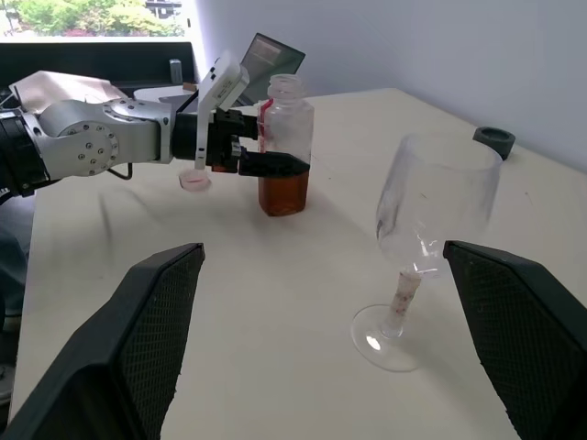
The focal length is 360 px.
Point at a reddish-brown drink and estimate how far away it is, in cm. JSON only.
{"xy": [285, 191], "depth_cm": 40.7}
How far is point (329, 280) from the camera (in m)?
0.353
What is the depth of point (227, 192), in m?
0.469
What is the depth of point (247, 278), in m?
0.351
